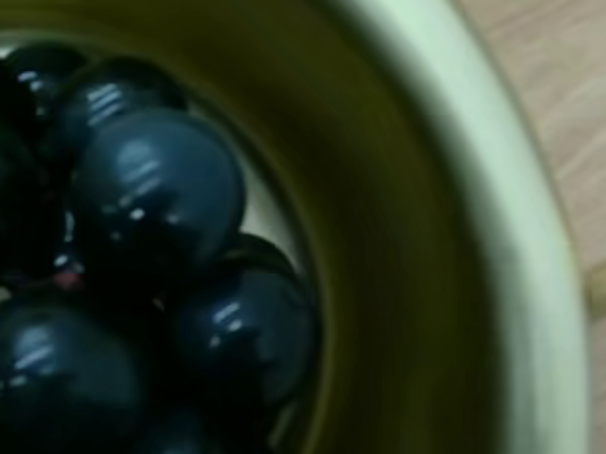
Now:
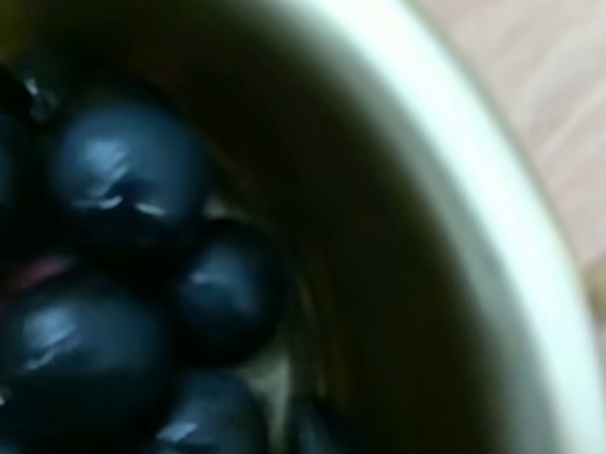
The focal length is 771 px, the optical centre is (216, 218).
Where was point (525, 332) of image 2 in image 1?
[532, 305]
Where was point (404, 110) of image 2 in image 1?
[458, 113]
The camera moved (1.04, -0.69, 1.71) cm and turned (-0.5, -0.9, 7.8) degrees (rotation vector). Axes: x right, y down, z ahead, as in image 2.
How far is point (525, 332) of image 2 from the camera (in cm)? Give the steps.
In image 1: (532, 305)
Lens distortion: small
Without the rotation = (532, 305) rotated by (0.5, 0.9, -7.8) degrees = (554, 254)
Disparity in y = 254 - 332 = -78 px
Pixels from centre = 254 - 218 = 36 px
Depth = (focal length * move down - pixels from centre * move ahead) / disparity = (771 * (-0.69) - 36 * 1.71) / (-78) = (-531.99 - 61.56) / (-78) = -593.55 / (-78) = 7.6 cm
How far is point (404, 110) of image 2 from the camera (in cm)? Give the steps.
In image 1: (458, 113)
Lens distortion: small
Without the rotation = (458, 113) rotated by (0.5, 0.9, -7.8) degrees = (455, 73)
Disparity in x = 455 - 404 = 51 px
Pixels from centre = 455 - 216 = 239 px
Depth = (focal length * move right - pixels from centre * move ahead) / disparity = (771 * 1.04 - 239 * 1.71) / 51 = (801.84 - 408.69) / 51 = 393.15 / 51 = 7.7 cm
